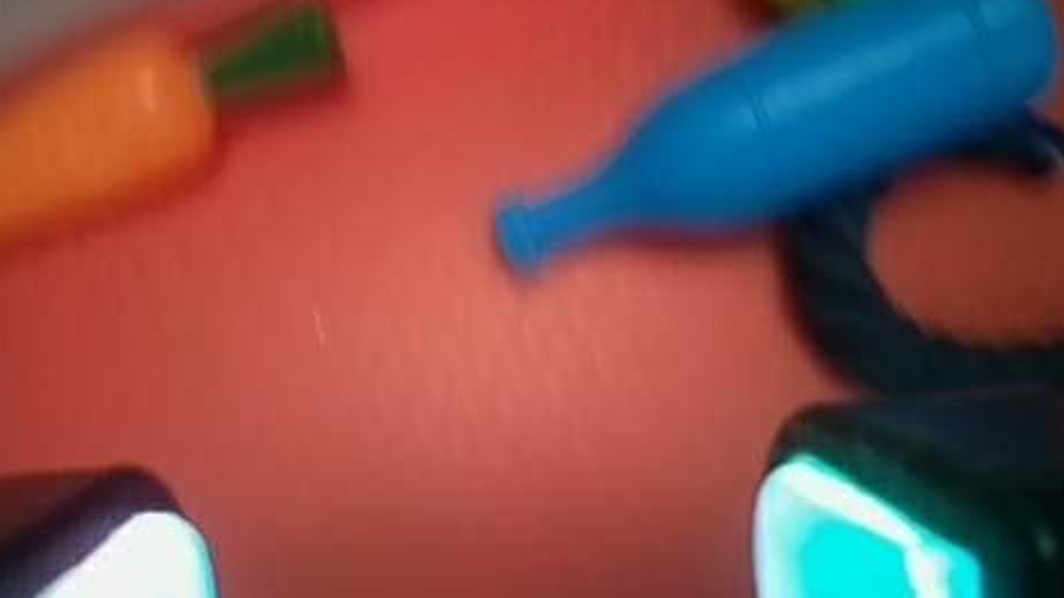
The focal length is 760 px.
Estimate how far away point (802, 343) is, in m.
0.165
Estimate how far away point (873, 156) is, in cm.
14.6
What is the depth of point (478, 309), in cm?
16.7
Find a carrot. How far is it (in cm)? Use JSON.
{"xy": [113, 126], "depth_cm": 15.3}
